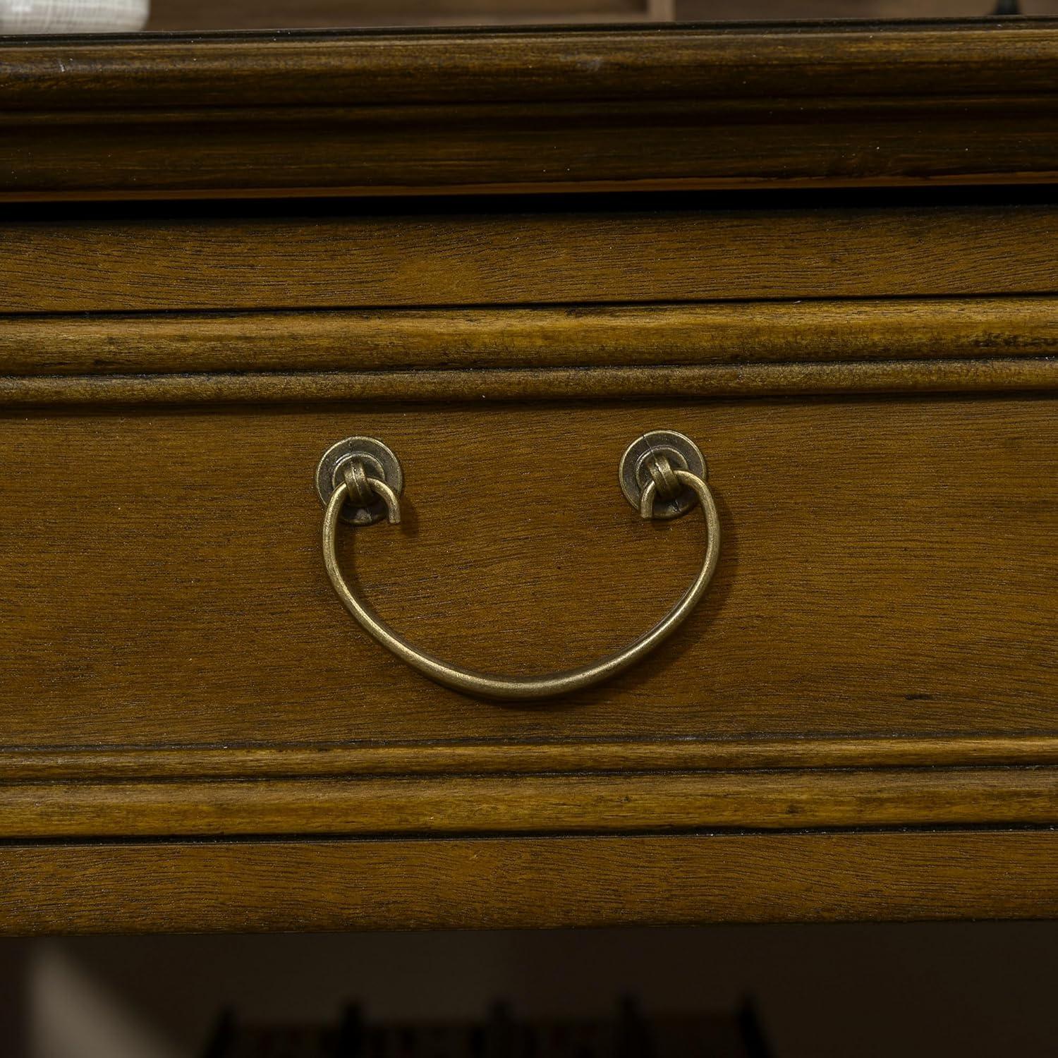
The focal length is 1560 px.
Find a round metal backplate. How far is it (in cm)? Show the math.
Position in the image: (374, 467)
Endpoints: (353, 437), (367, 525)
Size in the image = √((367 − 353)² + (525 − 437)²) = 89 px
Real size ≈ 2.0 cm
Distance = focal length × real size / size in the image = 1560 × 2.0 / 89 = 35.1 cm
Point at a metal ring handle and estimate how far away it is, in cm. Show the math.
Position in the image: (520, 683)
Endpoints: (351, 613), (704, 594)
Size in the image = √((704 − 351)² + (613 − 594)²) = 354 px
Real size ≈ 8.0 cm
Distance = focal length × real size / size in the image = 1560 × 8.0 / 354 = 35.3 cm
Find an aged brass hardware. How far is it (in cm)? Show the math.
Position in the image: (643, 484)
Endpoints: (326, 551), (716, 548)
Size in the image = √((716 − 326)² + (551 − 548)²) = 390 px
Real size ≈ 8.9 cm
Distance = focal length × real size / size in the image = 1560 × 8.9 / 390 = 35.6 cm
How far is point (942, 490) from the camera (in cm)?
36.0
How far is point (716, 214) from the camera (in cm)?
35.7
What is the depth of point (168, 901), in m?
0.368
